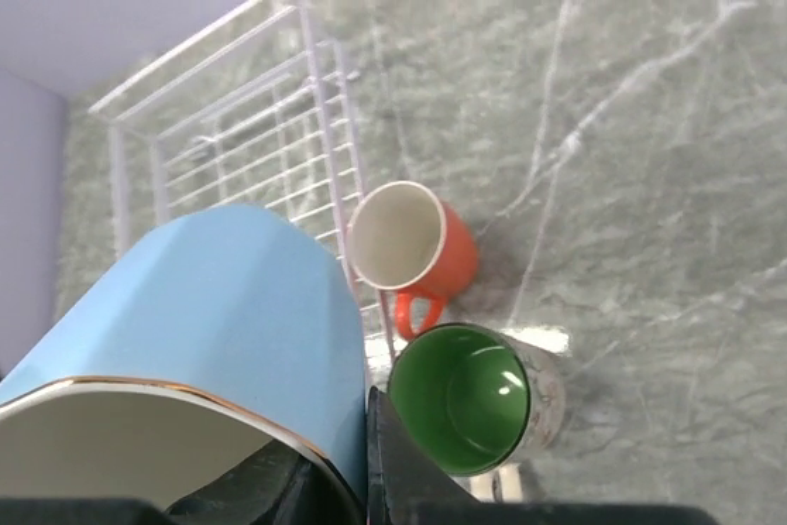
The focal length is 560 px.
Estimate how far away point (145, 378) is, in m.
0.09
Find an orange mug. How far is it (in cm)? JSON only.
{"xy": [409, 246], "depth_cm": 47.2}
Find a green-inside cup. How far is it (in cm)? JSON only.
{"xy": [460, 394], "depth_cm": 46.8}
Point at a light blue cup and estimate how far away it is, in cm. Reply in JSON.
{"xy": [215, 345], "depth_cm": 10.6}
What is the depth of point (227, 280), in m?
0.12
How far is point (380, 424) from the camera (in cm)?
11.7
